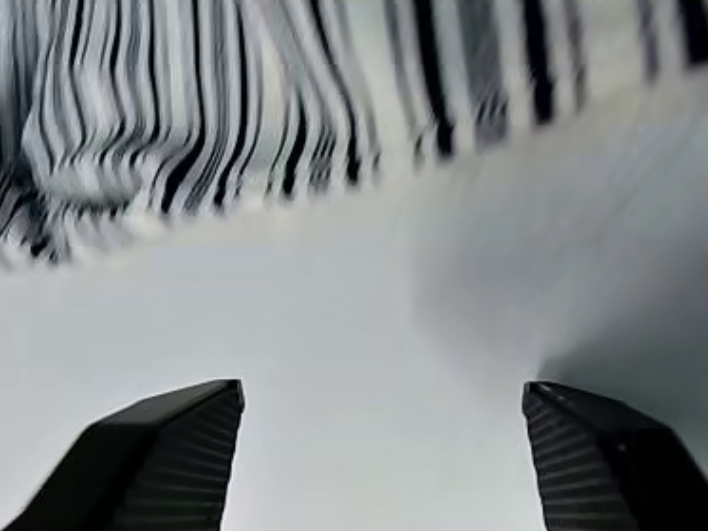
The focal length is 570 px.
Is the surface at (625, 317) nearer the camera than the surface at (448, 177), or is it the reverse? surface at (625, 317)
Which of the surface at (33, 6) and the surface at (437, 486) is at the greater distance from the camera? surface at (33, 6)
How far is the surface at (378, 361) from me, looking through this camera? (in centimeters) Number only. 13.3
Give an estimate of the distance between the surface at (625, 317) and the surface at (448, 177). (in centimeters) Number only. 4.7
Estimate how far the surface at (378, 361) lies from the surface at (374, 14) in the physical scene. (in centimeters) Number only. 7.4
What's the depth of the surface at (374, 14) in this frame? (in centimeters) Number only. 13.2
